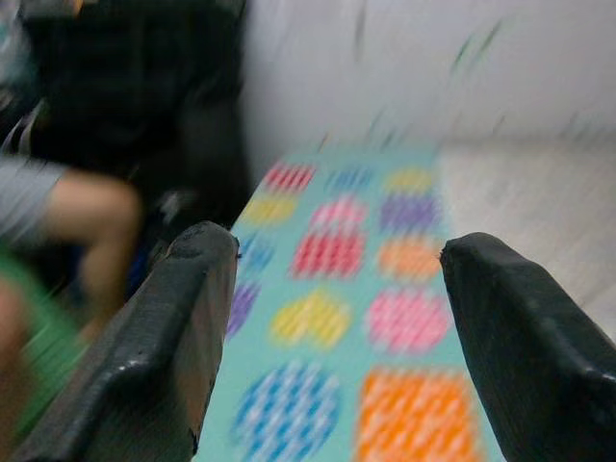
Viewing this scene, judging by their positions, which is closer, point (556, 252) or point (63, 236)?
point (556, 252)

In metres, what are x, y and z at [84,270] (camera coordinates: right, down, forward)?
(-0.529, 0.102, 0.935)

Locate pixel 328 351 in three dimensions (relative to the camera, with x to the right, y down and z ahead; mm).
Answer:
(30, 178, 567)

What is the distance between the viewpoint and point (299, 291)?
0.69 m

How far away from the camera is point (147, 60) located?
870 millimetres

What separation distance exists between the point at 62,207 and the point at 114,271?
0.634 feet

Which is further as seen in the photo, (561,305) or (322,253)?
(322,253)

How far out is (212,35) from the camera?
0.90m

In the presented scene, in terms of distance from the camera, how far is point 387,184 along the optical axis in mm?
1001

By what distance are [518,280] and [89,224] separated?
0.93m

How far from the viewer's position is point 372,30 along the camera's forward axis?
1.10 m

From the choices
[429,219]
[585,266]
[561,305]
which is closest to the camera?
[561,305]

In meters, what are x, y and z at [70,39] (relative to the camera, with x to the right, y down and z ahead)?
(-0.535, -0.424, 0.892)

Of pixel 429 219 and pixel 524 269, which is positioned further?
pixel 429 219

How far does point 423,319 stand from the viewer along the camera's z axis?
0.60 m

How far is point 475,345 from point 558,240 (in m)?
0.79

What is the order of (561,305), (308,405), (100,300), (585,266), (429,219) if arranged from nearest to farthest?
(561,305)
(308,405)
(585,266)
(429,219)
(100,300)

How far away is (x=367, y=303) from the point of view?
642mm

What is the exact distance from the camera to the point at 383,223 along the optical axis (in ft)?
2.78

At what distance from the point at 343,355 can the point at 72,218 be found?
0.65m

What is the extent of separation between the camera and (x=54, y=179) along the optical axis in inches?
33.24

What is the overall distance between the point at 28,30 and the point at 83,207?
43.9 centimetres

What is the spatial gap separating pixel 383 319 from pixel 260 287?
228mm
